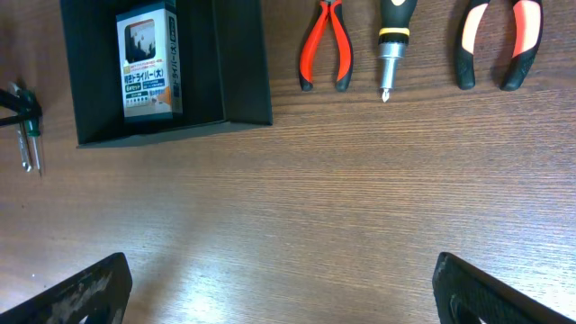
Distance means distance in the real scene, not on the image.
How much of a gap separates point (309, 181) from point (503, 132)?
0.564 feet

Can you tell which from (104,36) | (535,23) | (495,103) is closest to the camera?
(535,23)

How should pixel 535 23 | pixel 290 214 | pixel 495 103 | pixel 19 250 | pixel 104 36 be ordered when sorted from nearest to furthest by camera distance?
pixel 535 23 → pixel 495 103 → pixel 290 214 → pixel 104 36 → pixel 19 250

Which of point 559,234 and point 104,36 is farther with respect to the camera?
point 104,36

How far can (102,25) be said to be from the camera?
0.35m

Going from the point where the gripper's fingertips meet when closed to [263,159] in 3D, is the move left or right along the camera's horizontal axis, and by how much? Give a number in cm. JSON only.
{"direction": "left", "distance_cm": 2.4}

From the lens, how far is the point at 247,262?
33.5cm

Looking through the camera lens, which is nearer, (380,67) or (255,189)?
(380,67)

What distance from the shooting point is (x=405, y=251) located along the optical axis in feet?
0.88

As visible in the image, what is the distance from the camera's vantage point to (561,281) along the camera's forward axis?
0.23m

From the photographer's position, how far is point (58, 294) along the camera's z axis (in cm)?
6.4

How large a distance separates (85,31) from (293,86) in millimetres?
248

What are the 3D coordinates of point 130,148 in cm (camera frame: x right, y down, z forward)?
(-21.1, -1.7, 39.6)

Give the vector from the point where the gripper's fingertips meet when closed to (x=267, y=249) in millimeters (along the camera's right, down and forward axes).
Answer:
(-19, 63, 229)

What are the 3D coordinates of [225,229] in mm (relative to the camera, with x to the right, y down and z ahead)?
(-70, 81, 344)

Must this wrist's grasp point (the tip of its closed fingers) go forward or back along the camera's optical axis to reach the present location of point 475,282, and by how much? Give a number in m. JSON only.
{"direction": "back", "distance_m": 0.024}

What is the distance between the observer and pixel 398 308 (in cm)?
27.4

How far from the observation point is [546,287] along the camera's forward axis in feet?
0.75

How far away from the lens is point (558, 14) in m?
0.22

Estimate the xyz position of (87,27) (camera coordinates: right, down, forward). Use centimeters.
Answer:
(-22.6, -15.3, 33.1)

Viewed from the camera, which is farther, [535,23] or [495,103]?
[495,103]

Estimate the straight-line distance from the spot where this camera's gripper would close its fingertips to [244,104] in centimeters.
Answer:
19.3

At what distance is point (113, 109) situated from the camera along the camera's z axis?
1.157 feet

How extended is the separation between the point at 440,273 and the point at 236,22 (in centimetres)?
25.5

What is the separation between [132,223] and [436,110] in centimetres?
39.6

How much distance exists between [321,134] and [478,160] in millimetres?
137

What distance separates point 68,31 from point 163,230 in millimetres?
253
